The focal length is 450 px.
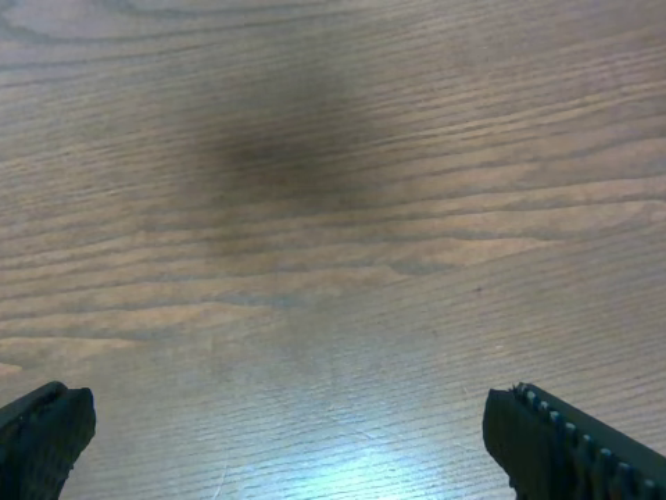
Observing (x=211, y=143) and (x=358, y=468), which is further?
(x=211, y=143)

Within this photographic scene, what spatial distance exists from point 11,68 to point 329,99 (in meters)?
0.23

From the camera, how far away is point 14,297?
10.64 inches

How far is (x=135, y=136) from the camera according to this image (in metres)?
0.29

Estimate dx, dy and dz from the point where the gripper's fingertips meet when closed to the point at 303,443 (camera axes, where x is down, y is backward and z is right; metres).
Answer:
(0.080, -0.170, -0.008)

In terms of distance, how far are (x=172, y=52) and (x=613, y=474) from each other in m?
0.33

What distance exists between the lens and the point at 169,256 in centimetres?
28.0

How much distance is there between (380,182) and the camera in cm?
29.6

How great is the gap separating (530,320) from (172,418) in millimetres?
225

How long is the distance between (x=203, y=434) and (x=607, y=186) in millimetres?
296

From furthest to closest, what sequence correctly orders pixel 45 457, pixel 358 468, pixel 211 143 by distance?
pixel 211 143, pixel 358 468, pixel 45 457

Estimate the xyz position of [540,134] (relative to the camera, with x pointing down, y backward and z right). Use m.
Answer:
(-0.076, -0.308, 0.135)

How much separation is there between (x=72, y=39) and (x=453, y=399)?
0.35m

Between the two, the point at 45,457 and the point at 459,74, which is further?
the point at 459,74

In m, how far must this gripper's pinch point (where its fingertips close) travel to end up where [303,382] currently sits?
0.18

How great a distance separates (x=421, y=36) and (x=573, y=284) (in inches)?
7.54

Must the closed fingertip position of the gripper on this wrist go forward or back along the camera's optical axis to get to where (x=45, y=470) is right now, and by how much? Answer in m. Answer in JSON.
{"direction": "back", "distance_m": 0.021}

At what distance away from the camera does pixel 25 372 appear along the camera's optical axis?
26.3 cm

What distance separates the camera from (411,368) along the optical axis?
276 mm

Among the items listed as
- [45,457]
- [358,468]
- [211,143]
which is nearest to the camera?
[45,457]

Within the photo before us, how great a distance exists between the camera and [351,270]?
28.5 cm

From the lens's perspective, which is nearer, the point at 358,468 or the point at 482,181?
the point at 358,468

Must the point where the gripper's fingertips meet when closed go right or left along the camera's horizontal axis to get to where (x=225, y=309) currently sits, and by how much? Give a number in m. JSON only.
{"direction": "left", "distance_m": 0.058}

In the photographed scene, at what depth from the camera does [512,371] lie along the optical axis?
0.28 meters

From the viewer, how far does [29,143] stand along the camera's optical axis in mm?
290

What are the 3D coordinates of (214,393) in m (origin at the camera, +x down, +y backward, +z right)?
(0.087, -0.267, -0.072)

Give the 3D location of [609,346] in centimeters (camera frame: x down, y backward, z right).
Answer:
(5.8, -28.5, 16.5)
